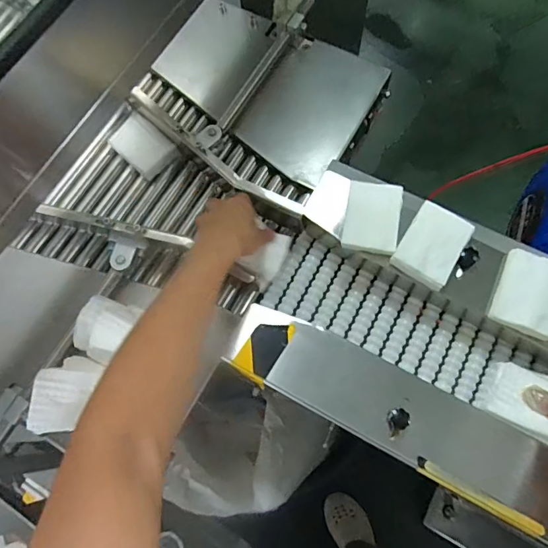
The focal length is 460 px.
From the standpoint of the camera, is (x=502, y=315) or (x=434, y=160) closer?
(x=502, y=315)

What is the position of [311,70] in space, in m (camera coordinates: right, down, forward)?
(0.064, -0.347, 0.777)

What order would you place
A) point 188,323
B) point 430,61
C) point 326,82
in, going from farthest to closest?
point 430,61 → point 326,82 → point 188,323

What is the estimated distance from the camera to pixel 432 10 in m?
1.841

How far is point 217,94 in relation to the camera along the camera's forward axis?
0.854 m

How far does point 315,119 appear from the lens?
2.483 ft

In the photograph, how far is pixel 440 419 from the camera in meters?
0.561

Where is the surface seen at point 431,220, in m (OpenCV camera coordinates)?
(0.210, -0.072, 0.608)

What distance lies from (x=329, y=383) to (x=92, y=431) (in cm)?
30.6

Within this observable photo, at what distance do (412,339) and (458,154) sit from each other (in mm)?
1115

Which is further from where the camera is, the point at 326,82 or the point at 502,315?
the point at 326,82

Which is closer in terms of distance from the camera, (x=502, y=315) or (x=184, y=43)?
(x=502, y=315)

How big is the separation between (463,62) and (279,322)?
1.709 m

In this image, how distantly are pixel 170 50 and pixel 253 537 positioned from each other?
1.154 m

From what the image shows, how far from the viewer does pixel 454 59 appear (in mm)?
1844

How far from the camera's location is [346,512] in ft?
4.128

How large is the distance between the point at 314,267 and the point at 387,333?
0.466 feet

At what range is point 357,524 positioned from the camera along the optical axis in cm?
124.4

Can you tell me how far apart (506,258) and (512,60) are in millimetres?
1464

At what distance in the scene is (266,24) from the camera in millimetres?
813

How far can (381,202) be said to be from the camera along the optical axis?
0.622 metres

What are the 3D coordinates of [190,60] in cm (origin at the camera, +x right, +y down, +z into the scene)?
(-14.2, -36.4, 77.8)

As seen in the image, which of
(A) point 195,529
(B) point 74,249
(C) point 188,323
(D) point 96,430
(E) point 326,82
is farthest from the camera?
(A) point 195,529
